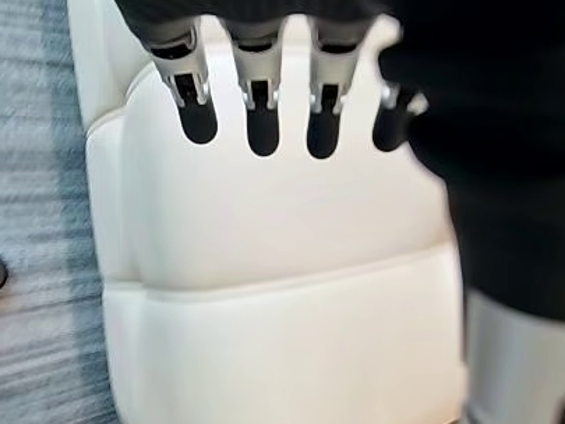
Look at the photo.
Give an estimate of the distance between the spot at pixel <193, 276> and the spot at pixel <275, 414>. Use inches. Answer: 5.0 in.
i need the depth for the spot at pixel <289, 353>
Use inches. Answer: 13.6 in.
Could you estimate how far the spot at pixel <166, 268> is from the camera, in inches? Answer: 14.7 in.
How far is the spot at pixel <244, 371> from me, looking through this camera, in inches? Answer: 13.5 in.
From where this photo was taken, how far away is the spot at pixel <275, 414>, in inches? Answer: 13.7 in.
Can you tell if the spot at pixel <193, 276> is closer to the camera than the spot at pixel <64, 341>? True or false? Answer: True.
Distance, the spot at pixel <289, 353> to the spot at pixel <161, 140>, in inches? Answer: 7.8 in.
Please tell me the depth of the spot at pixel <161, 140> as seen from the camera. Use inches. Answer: 14.2 in.
